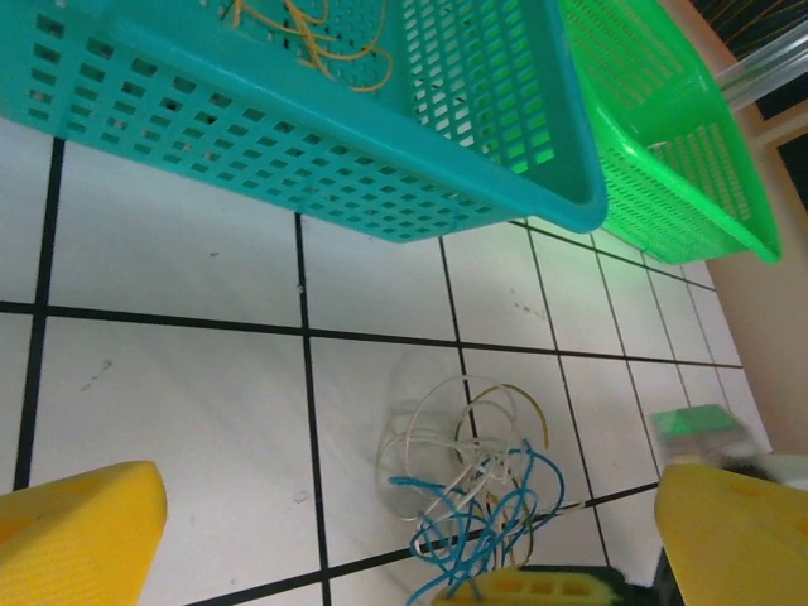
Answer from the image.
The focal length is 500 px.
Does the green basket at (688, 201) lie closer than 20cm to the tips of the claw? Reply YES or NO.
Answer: NO.
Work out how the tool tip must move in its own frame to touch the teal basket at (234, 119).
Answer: 5.5cm to the left, then 5.5cm up, then 9.8cm forward.
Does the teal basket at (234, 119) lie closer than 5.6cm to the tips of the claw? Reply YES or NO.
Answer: NO.
